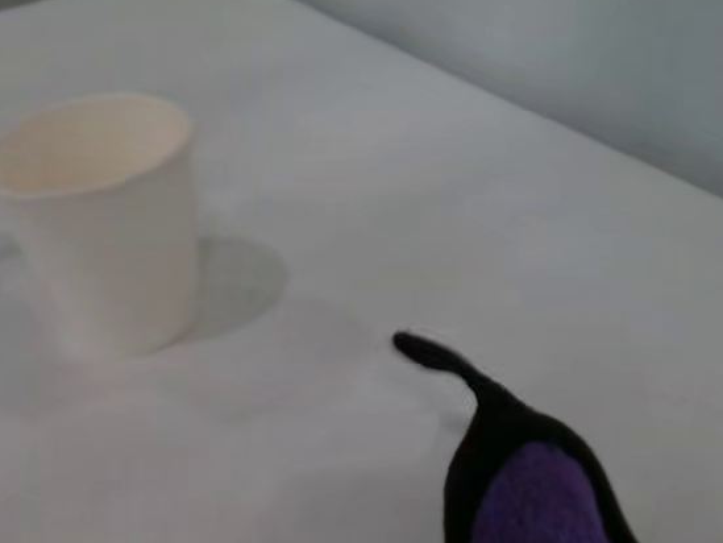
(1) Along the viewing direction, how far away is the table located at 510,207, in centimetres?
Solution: I'd say 38.2 centimetres.
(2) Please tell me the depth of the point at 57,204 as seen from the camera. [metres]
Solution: 0.253 metres or so.
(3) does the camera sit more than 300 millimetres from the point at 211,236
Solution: yes
